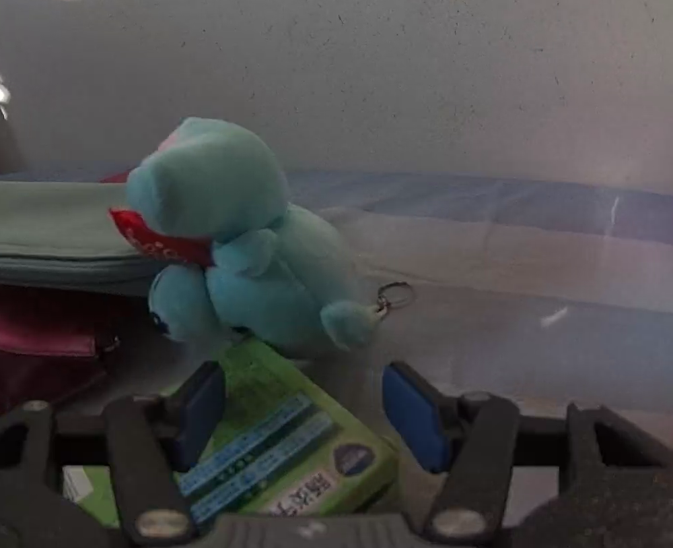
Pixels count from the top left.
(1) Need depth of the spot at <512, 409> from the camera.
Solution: The spot at <512, 409> sits about 4 inches away.
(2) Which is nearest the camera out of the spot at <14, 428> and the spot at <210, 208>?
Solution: Looks like the spot at <14, 428>.
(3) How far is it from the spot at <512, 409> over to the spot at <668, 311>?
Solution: About 6 inches, straight-line.
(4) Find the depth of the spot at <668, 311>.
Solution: Somewhere near 8 inches.
